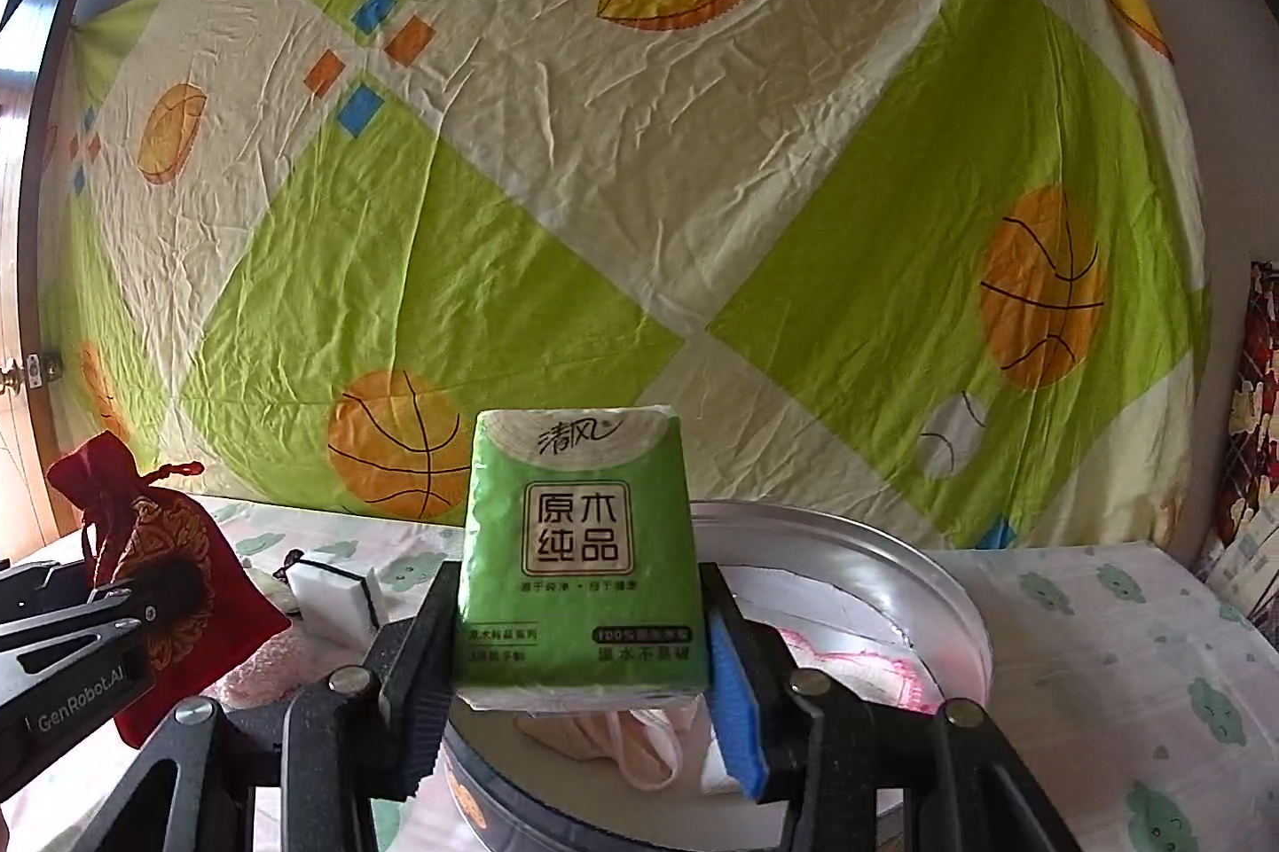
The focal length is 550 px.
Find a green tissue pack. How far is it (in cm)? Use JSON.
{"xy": [581, 598], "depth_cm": 10.0}
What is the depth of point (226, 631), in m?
0.163
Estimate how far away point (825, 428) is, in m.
0.392
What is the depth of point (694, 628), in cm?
9.7
